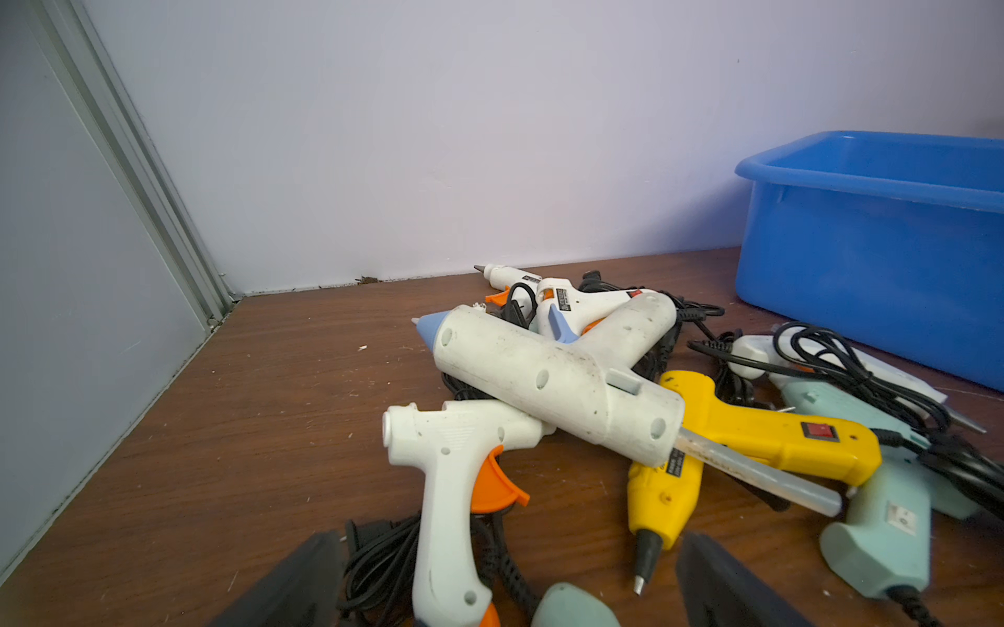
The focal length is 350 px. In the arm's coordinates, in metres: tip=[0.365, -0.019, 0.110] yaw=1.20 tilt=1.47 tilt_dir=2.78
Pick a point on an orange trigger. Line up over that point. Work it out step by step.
Orange trigger: pixel (497, 492)
Where the gripper would land: below the image
Gap right in the image ≈ -0.005 m
Gap up in the image ≈ 0.055 m
Image right, in the arm's axes = (cos(yaw), sin(yaw)) = (cos(1.20), sin(1.20)) = (0.362, 0.932)
Image up, in the arm's axes = (-sin(yaw), cos(yaw)) = (-0.932, 0.362)
Move = gap right * image right + gap up * image up = -0.005 * (0.362, 0.932) + 0.055 * (-0.932, 0.362) = (-0.053, 0.015) m
Target = tip + move = (0.365, -0.019) + (-0.053, 0.015) = (0.312, -0.004) m
Distance to move = sqrt((-0.053)^2 + 0.015^2) = 0.055 m
Lined up before moving (within 0.02 m)? 0.055 >= 0.02, so no
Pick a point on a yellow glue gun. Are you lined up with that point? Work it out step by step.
Yellow glue gun: pixel (810, 445)
Where the gripper would land: below the image
Gap right in the image ≈ 0.168 m
Gap up in the image ≈ 0.081 m
Image right, in the arm's axes = (cos(yaw), sin(yaw)) = (cos(1.20), sin(1.20)) = (0.362, 0.932)
Image up, in the arm's axes = (-sin(yaw), cos(yaw)) = (-0.932, 0.362)
Move = gap right * image right + gap up * image up = 0.168 * (0.362, 0.932) + 0.081 * (-0.932, 0.362) = (-0.015, 0.186) m
Target = tip + move = (0.365, -0.019) + (-0.015, 0.186) = (0.350, 0.167) m
Distance to move = sqrt((-0.015)^2 + 0.186^2) = 0.187 m
Lined up (within 0.02 m)? 0.187 >= 0.02, so no
